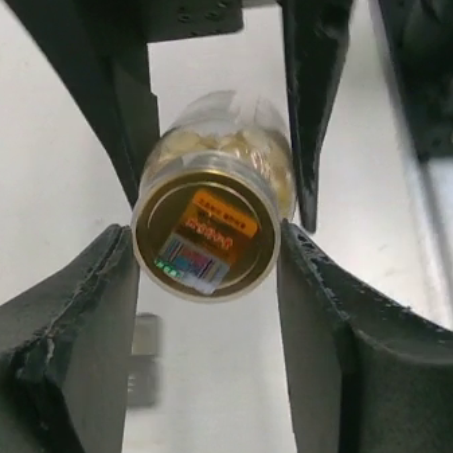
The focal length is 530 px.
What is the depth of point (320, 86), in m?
0.15
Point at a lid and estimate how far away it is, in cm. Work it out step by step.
Pixel: (206, 229)
Edges: (133, 234), (277, 234)
Span in pixels = 277 − 133 = 144 px
Real span ≈ 3.7 cm
Depth = focal length × real span / span in pixels = 530 × 3.7 / 144 = 13.6 cm
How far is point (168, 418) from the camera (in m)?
0.34
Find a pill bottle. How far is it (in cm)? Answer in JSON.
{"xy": [218, 179], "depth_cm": 13.3}
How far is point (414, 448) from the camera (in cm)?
5.6
